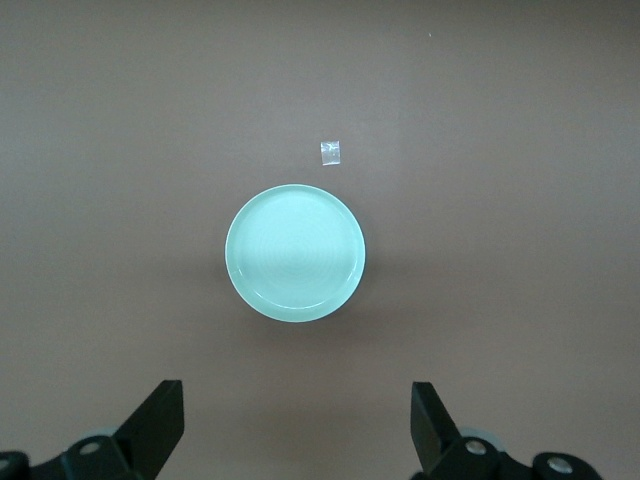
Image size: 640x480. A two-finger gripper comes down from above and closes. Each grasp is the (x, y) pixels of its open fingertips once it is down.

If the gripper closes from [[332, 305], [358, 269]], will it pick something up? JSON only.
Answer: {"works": false, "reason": "too_narrow"}

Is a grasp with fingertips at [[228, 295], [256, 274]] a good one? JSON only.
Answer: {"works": true}

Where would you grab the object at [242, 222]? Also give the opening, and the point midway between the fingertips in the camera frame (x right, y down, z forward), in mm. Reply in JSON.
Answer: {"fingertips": [[326, 276], [364, 298]], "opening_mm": 61, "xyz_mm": [30, 59, 529]}

